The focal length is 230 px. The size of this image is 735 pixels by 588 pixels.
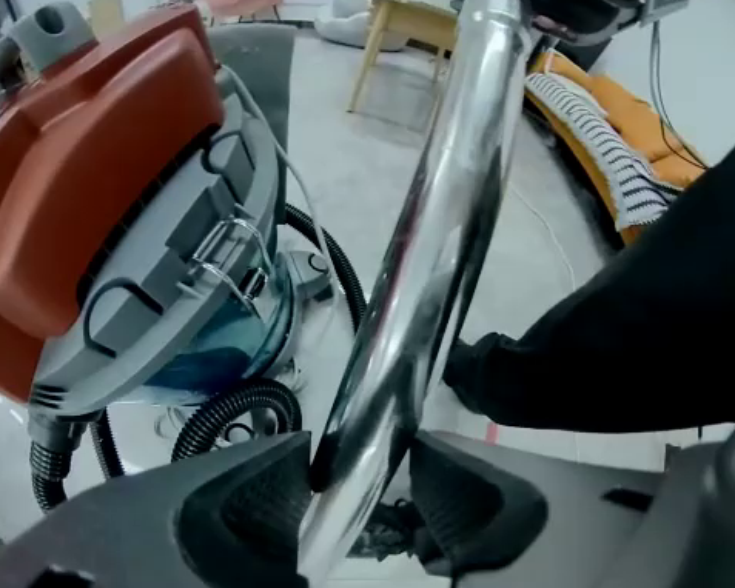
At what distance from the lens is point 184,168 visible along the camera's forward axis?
10.3cm

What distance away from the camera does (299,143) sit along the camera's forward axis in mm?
683

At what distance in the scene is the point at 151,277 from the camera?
8.5 centimetres

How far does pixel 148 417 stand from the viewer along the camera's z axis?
0.958ft

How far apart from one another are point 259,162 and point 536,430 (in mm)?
714

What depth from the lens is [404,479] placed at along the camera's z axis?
0.351 meters

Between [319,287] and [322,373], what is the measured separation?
16.0cm

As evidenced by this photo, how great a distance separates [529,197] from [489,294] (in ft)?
1.966

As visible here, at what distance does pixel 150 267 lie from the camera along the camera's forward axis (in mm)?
84

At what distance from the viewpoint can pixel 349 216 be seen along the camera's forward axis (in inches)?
22.88

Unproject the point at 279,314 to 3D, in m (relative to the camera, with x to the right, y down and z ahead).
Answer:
(-0.122, 0.028, 0.308)

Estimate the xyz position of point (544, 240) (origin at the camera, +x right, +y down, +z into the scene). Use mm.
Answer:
(641, -206, 738)

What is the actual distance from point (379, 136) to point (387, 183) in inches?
10.97

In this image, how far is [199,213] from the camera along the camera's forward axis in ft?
0.339

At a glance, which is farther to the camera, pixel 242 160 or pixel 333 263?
pixel 333 263

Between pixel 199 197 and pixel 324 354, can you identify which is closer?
pixel 199 197
